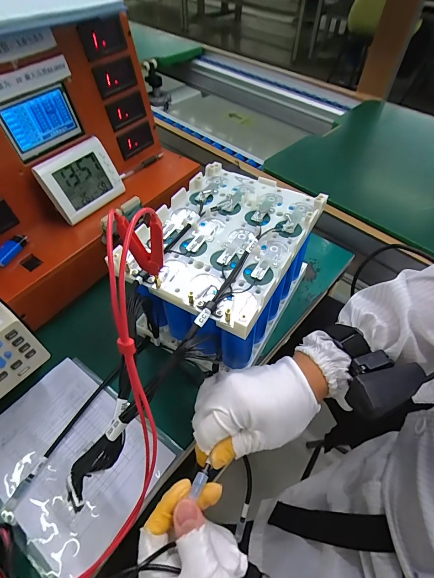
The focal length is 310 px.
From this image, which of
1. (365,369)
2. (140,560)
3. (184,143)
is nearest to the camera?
(140,560)

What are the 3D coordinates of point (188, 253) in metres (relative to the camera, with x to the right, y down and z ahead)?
(-0.033, -0.041, 0.364)

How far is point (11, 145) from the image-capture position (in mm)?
431

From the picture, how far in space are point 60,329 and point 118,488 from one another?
0.871ft

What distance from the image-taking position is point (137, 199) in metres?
0.496

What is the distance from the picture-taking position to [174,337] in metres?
0.438

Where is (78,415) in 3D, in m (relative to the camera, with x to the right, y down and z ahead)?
(-0.177, 0.162, 0.402)

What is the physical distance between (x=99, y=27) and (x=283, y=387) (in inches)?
21.29

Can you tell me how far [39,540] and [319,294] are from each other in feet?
1.553

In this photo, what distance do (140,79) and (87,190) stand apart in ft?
0.698

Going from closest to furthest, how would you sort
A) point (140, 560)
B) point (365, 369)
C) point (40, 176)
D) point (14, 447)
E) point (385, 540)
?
point (140, 560) → point (365, 369) → point (385, 540) → point (14, 447) → point (40, 176)

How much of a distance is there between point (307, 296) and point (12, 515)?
46.8cm

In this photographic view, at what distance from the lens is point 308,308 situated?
509 mm

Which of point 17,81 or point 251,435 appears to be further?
point 17,81

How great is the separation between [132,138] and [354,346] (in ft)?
1.672

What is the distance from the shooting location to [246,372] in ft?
1.011

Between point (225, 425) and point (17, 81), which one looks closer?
point (225, 425)

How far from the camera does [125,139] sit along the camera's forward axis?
1.842ft

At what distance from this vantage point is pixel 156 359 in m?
0.442

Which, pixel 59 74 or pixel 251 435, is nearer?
pixel 251 435

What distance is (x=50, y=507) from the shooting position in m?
0.340

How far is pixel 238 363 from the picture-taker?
0.413 m

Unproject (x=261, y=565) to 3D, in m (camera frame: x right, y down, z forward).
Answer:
(0.052, 0.325, 0.369)
